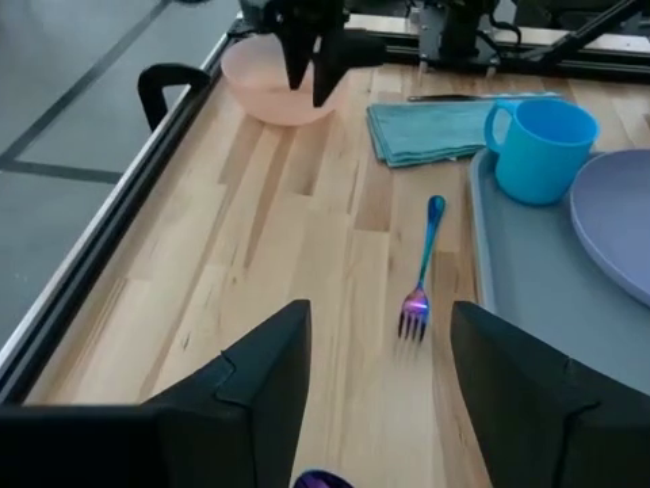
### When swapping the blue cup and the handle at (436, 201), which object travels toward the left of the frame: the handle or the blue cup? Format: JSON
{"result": "the blue cup"}

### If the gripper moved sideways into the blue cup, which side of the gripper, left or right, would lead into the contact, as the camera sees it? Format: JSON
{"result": "right"}

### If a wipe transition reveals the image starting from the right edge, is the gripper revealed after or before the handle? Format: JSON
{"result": "after"}

